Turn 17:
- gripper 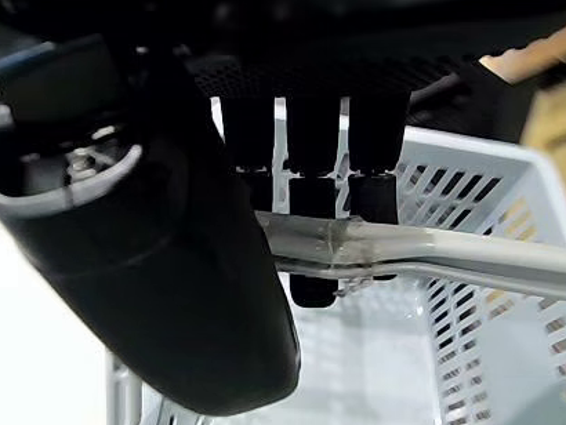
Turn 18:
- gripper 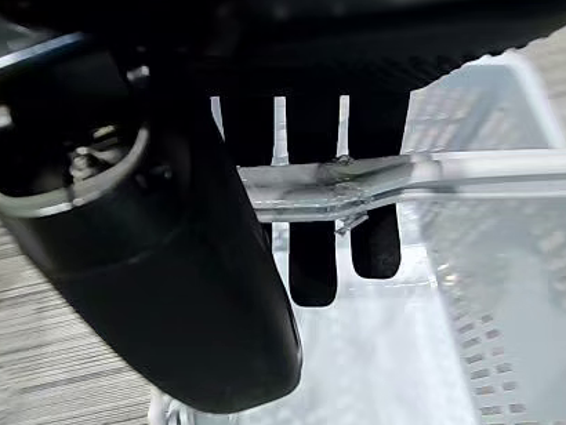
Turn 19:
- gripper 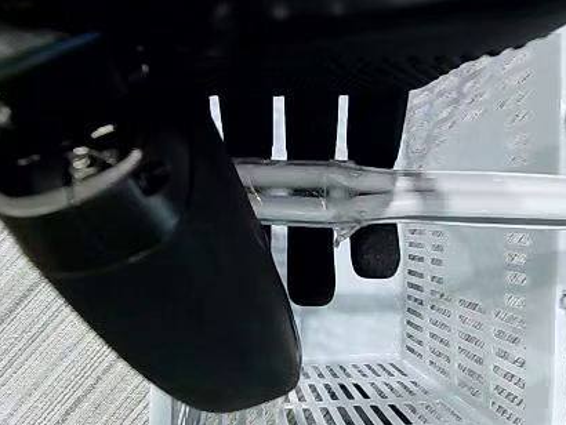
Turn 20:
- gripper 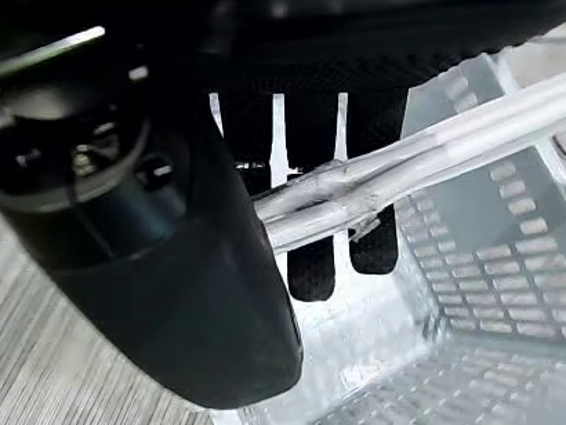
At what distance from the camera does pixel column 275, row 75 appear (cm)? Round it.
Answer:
7
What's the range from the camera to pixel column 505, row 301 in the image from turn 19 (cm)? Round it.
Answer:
29
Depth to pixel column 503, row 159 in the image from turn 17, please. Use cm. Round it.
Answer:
33
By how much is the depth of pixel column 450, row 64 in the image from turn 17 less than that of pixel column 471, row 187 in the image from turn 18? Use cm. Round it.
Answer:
5
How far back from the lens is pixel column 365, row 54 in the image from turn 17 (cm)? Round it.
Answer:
6
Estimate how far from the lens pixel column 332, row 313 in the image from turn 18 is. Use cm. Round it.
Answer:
48
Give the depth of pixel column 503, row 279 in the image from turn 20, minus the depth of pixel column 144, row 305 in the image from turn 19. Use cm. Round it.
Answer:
31
